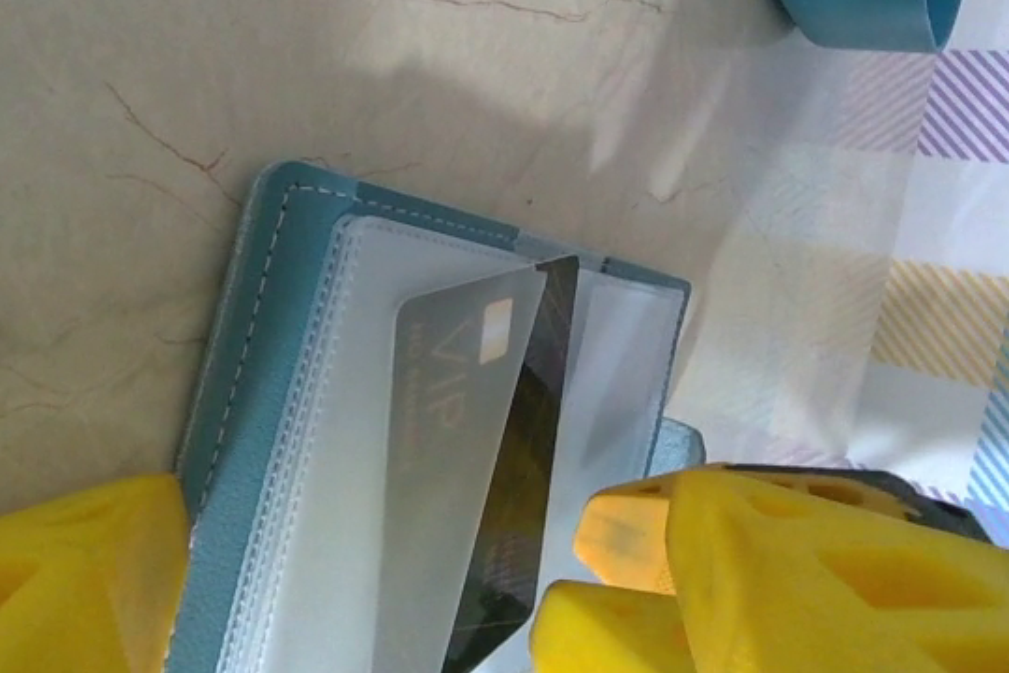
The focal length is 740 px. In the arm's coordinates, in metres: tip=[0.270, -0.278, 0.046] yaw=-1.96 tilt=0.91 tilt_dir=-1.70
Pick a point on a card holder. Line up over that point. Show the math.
Card holder: at (253, 363)
Where the gripper would land: (334, 469)
Error right in the picture ≈ -0.008 m
Error up in the picture ≈ 0.017 m
Picture right, in the arm's axes = (cos(yaw), sin(yaw)) = (cos(-1.96), sin(-1.96)) = (-0.379, -0.925)
Picture up, in the arm's axes = (-sin(yaw), cos(yaw)) = (0.925, -0.379)
Move = error right · picture right + error up · picture up = -0.008 · (-0.379, -0.925) + 0.017 · (0.925, -0.379) = (0.019, 0.001) m
Target = tip + move = (0.270, -0.278) + (0.019, 0.001) = (0.289, -0.277) m
Distance to move = √(0.019² + 0.001²) = 0.019 m
Lined up before moving (within 0.02 m)? 0.019 < 0.02, so yes
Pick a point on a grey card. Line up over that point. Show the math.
Grey card: at (449, 440)
Where the gripper would land: (334, 469)
Error right in the picture ≈ 0.026 m
Error up in the picture ≈ -0.008 m (measured in the arm's xy plane; from this camera angle, the point appears above the landing spot)
Picture right, in the arm's axes = (cos(yaw), sin(yaw)) = (cos(-1.96), sin(-1.96)) = (-0.379, -0.925)
Picture up, in the arm's axes = (-sin(yaw), cos(yaw)) = (0.925, -0.379)
Move = error right · picture right + error up · picture up = 0.026 · (-0.379, -0.925) + (-0.008) · (0.925, -0.379) = (-0.017, -0.021) m
Target = tip + move = (0.270, -0.278) + (-0.017, -0.021) = (0.253, -0.299) m
Distance to move = √((-0.017)² + (-0.021)²) = 0.027 m
Lined up before moving (within 0.02 m)? 0.027 ≥ 0.02, so no
